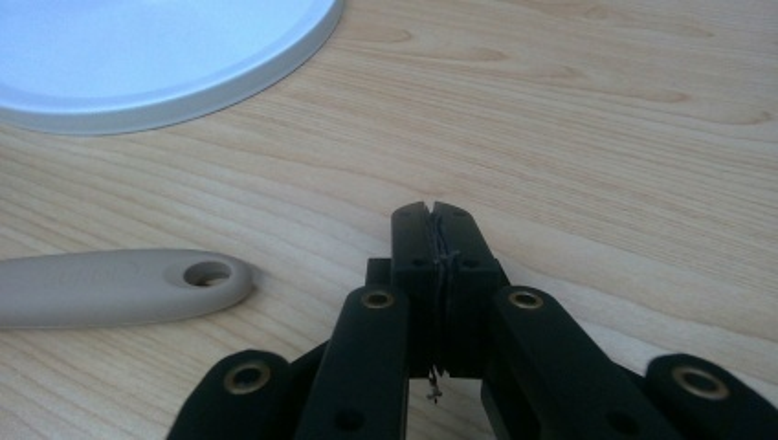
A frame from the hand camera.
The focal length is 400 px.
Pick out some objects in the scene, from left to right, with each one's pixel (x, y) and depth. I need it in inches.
white plastic lid: [68, 66]; 7.3 in
beige utensil handle: [125, 286]; 4.5 in

